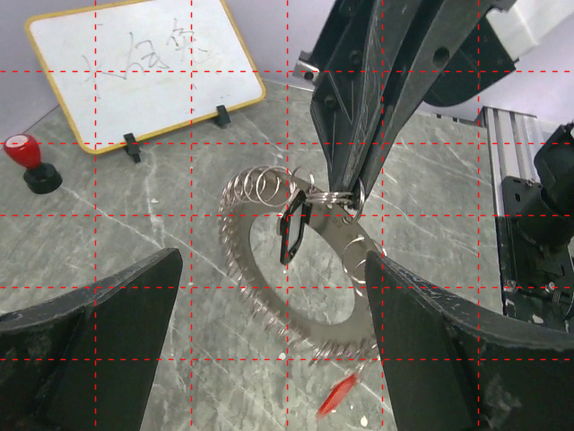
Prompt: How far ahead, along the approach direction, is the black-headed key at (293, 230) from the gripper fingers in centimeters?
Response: about 3.0 cm

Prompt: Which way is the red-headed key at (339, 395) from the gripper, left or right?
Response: right

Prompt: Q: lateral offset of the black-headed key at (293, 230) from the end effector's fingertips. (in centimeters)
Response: 0.2 cm right

